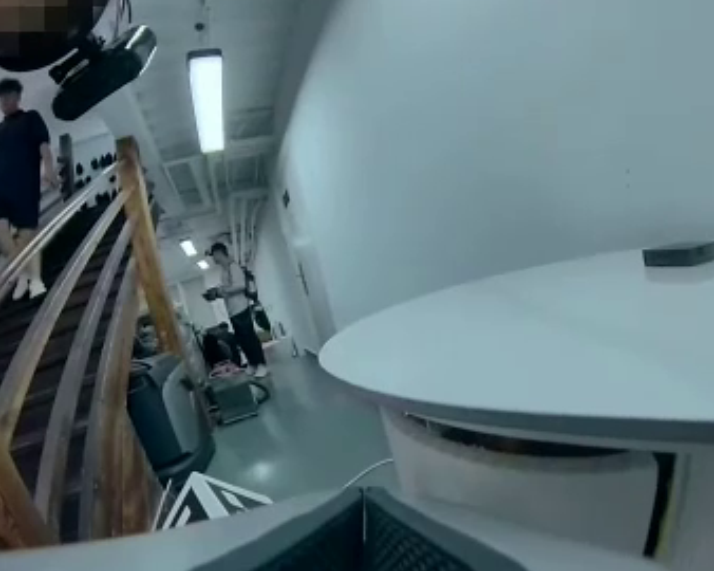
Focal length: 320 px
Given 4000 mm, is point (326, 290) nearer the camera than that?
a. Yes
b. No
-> a
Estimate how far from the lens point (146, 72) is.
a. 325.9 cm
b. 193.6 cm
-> b
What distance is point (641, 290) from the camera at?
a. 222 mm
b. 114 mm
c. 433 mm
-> a
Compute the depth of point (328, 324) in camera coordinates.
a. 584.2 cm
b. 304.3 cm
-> b
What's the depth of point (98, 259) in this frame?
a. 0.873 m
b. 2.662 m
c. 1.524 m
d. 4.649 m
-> c
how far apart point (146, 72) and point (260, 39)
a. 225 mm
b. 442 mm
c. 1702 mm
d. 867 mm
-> d
